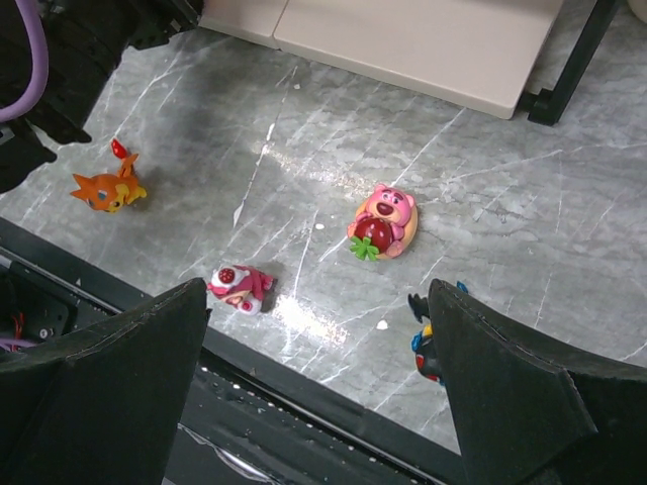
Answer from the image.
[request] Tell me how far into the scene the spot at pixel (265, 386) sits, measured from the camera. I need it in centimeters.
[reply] About 37.8cm.
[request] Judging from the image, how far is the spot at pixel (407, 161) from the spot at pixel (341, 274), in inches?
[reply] Around 4.7in.
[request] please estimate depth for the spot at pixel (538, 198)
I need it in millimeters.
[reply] Somewhere near 325mm.
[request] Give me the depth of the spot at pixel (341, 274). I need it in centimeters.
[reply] About 36.5cm from the camera.
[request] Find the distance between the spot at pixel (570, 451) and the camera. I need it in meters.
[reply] The spot at pixel (570, 451) sits about 0.063m away.
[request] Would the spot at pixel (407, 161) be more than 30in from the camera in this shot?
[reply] No.
